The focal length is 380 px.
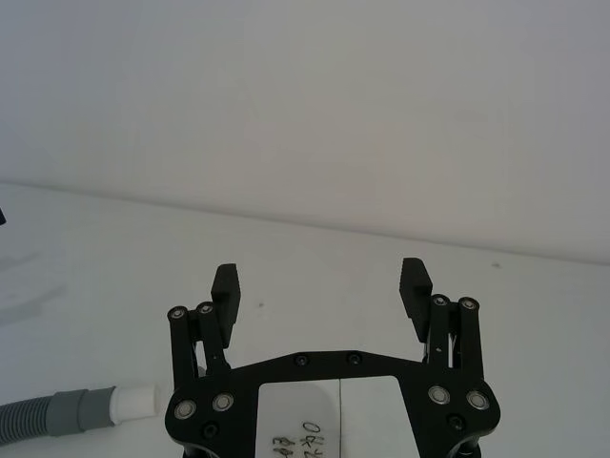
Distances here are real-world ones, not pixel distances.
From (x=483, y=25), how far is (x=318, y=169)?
8.86 inches

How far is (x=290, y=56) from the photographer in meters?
0.395

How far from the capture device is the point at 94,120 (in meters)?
0.476

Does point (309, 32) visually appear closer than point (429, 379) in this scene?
No

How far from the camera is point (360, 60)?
38.6cm

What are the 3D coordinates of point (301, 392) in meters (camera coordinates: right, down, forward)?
(-0.001, 0.045, 0.103)

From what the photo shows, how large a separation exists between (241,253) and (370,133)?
20.5 cm

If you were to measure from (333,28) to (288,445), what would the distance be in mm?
380

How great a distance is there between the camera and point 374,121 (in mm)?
421

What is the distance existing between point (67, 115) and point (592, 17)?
58.2 centimetres

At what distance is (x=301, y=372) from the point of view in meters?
0.109

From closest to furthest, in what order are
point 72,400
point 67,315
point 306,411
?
point 306,411
point 72,400
point 67,315

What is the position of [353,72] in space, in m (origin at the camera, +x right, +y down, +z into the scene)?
(0.049, -0.165, 0.394)

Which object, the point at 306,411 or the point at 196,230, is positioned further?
the point at 196,230

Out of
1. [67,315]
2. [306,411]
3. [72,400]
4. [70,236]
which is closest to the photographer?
[306,411]

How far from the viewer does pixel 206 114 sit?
0.448 meters

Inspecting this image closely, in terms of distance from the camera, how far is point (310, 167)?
46.7cm

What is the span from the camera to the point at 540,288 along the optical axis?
41.4 centimetres

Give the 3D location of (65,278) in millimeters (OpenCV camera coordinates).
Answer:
(-250, 51, 385)

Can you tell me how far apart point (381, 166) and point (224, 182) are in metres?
0.206

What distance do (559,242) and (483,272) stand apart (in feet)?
0.354

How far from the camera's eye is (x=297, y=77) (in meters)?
0.406
